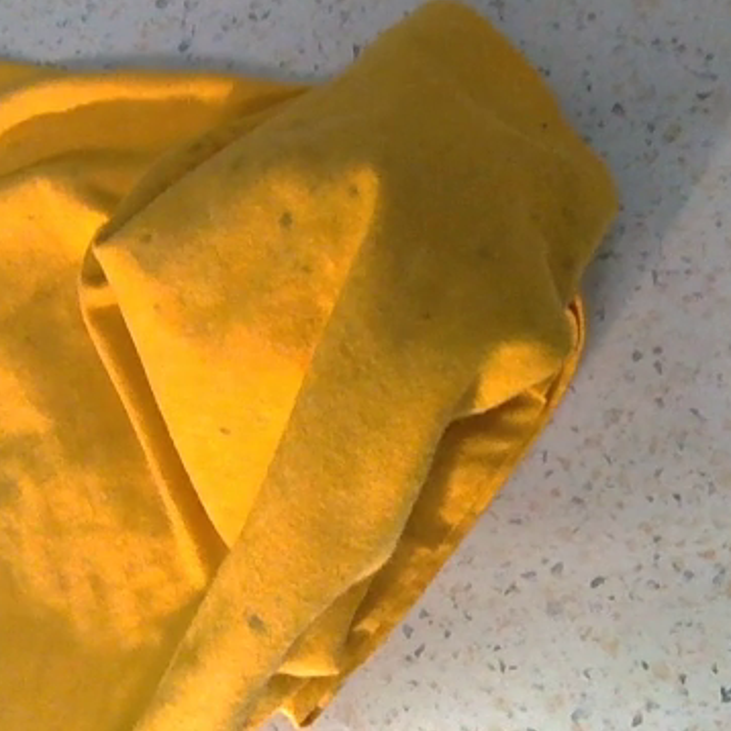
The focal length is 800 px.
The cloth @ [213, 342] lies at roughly 6.7 in from the camera.
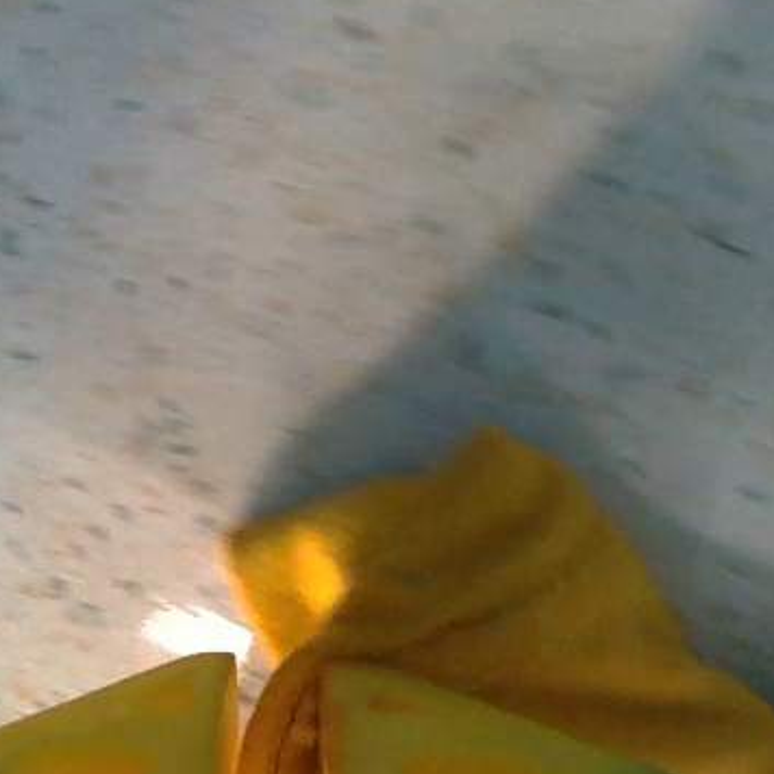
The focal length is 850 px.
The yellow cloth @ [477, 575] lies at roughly 3.9 in from the camera.
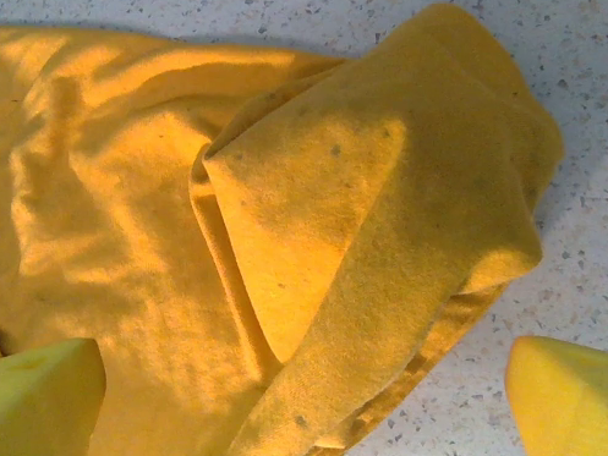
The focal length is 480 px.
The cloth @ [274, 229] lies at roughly 6.0 in from the camera.
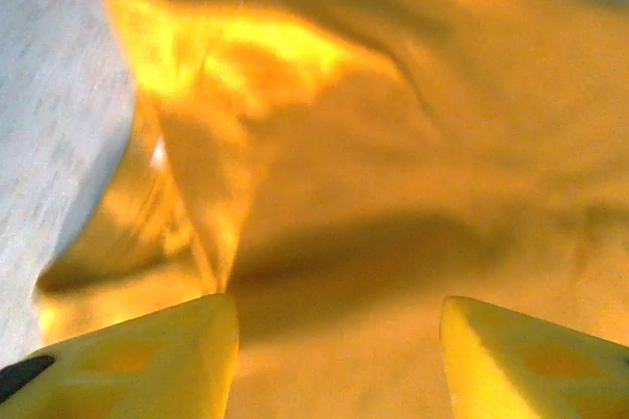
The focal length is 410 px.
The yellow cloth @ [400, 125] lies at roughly 6.7 in from the camera.
